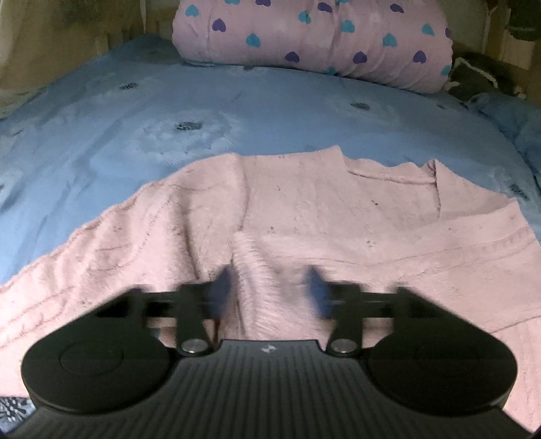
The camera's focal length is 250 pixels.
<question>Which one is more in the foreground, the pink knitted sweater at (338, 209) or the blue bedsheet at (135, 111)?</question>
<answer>the pink knitted sweater</answer>
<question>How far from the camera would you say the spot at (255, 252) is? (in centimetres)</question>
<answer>16.5 cm</answer>
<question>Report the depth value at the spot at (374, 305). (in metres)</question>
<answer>0.085 m</answer>
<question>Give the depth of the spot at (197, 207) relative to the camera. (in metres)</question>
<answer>0.224 m</answer>
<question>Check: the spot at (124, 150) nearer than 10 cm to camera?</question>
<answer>no</answer>
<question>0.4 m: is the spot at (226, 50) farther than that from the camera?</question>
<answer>yes</answer>
